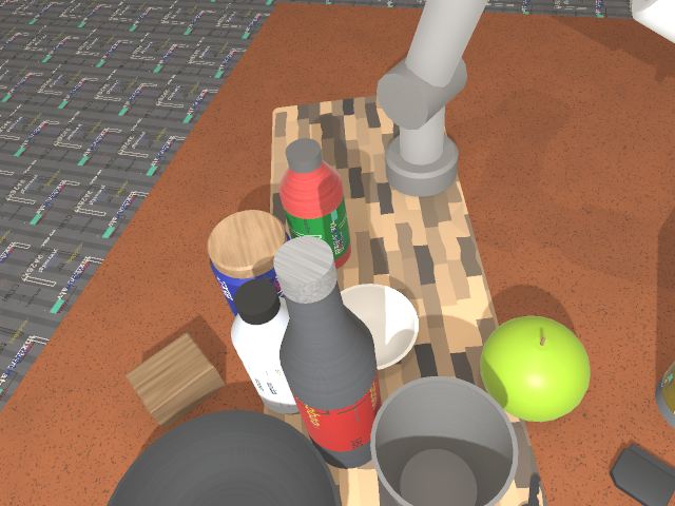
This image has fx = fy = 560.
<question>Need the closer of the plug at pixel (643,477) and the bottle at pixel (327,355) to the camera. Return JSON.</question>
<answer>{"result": "bottle"}</answer>
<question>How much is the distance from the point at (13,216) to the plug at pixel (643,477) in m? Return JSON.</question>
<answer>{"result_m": 1.976}</answer>
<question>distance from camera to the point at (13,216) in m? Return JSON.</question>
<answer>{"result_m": 1.865}</answer>
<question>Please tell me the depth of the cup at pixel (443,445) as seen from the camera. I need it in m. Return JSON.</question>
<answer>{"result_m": 0.432}</answer>
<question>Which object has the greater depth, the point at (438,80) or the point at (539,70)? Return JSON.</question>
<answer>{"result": "point at (539,70)"}</answer>
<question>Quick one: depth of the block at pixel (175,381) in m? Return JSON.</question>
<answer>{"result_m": 0.463}</answer>
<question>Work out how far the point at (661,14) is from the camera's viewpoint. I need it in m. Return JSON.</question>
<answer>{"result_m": 0.275}</answer>
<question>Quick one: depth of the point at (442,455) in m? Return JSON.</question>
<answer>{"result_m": 0.433}</answer>
